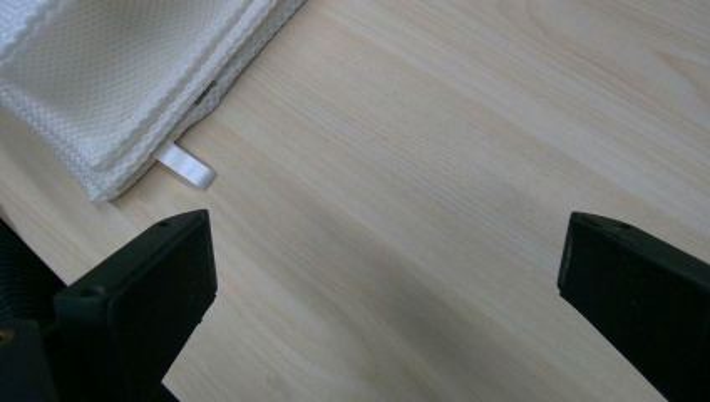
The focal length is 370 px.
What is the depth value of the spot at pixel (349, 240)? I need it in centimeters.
16.6

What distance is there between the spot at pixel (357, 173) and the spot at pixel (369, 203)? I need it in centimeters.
1.6

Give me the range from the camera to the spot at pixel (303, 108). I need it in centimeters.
18.5

